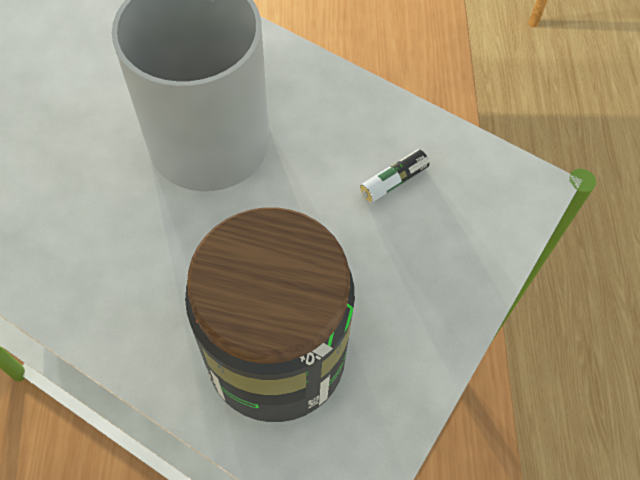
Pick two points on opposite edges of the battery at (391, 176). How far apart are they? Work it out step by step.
Real size ≈ 5.3 cm
Edges: (363, 195), (426, 155)
Apparent size = sqrt((426 - 363)^2 + (195 - 155)^2) = 75 px
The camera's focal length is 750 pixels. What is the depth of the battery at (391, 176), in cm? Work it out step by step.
Distance = focal length * real size / apparent size = 750 * 5.3 / 75 = 53.0 cm
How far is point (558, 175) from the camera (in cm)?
52.2
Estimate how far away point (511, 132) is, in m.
1.869
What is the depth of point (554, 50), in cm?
199.5
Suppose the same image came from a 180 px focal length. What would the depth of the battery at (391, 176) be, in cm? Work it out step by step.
Distance = focal length * real size / apparent size = 180 * 5.3 / 75 = 12.7 cm
